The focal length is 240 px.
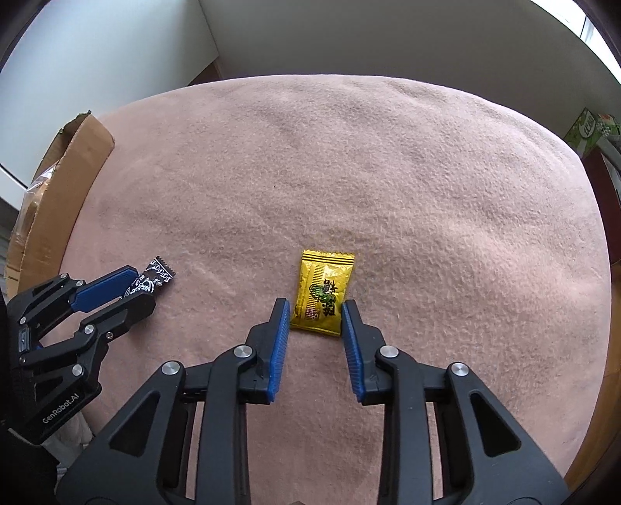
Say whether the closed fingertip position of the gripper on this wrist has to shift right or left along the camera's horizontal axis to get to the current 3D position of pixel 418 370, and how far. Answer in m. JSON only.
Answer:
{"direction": "right", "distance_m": 0.034}

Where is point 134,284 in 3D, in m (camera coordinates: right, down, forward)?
(-0.127, 0.026, 0.135)

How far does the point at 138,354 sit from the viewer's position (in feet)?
0.451

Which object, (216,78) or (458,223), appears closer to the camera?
(458,223)

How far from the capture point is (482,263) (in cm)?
13.5

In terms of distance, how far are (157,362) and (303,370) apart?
11.0 cm

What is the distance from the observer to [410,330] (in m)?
0.130

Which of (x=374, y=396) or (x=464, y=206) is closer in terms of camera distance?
(x=374, y=396)

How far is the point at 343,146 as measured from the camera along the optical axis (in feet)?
0.573

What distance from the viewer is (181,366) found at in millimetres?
67

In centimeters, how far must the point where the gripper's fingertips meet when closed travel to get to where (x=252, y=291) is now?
4.4

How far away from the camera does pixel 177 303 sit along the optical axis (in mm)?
148

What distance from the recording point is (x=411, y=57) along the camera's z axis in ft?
1.348

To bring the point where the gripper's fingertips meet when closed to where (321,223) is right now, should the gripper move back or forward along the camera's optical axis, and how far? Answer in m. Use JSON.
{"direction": "forward", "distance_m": 0.027}

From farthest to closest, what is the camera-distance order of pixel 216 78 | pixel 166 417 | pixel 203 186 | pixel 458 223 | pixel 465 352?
pixel 216 78 > pixel 203 186 > pixel 458 223 > pixel 465 352 > pixel 166 417

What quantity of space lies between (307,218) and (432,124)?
14.4 centimetres

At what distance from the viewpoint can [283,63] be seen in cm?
53.0

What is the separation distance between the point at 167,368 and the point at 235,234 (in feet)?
0.358

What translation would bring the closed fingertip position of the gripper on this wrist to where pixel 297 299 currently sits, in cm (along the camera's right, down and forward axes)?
(-0.9, -0.7, 0.4)

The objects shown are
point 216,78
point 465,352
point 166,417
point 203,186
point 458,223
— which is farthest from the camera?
point 216,78

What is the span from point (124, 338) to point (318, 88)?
0.950 feet

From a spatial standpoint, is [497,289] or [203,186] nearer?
[497,289]

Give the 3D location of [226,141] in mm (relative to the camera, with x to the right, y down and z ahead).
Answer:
(-76, -94, 189)

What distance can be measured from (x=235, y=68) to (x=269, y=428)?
832 millimetres

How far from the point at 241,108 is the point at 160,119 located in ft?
0.382

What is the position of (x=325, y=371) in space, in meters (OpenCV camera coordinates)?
(0.008, 0.074, 0.128)

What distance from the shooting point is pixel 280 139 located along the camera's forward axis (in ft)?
0.600
